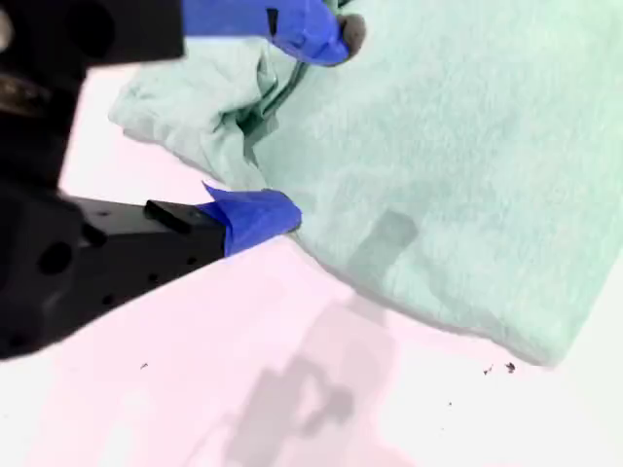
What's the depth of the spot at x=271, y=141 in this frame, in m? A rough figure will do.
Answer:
Roughly 0.15 meters.
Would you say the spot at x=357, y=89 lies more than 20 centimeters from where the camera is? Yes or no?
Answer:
no
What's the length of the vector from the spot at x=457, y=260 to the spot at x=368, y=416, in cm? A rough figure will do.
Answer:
About 6 centimeters apart.
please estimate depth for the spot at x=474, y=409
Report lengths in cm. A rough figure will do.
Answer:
About 10 centimeters from the camera.
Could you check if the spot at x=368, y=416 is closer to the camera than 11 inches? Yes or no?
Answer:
yes
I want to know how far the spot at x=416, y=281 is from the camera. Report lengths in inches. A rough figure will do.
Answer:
5 inches from the camera.
